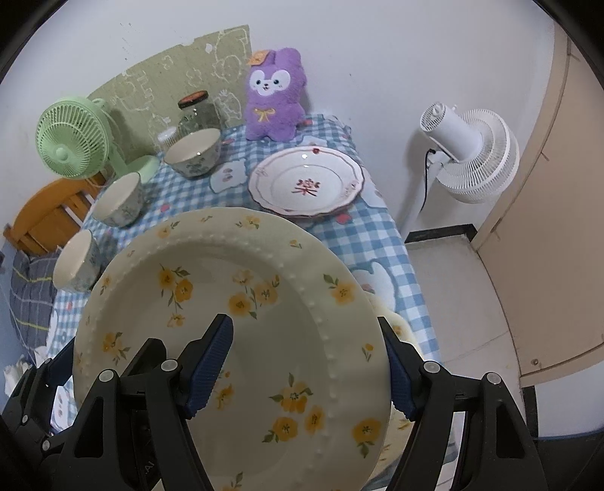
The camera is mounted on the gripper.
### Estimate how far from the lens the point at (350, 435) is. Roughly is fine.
7cm

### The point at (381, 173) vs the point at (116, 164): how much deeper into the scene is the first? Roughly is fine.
32cm

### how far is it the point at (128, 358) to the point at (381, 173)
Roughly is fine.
82cm

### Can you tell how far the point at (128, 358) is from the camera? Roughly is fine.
12cm

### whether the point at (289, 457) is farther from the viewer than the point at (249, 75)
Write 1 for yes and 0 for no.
0

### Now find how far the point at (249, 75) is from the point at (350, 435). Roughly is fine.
58cm

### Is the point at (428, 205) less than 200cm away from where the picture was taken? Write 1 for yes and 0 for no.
1

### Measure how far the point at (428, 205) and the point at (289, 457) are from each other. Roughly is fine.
107cm

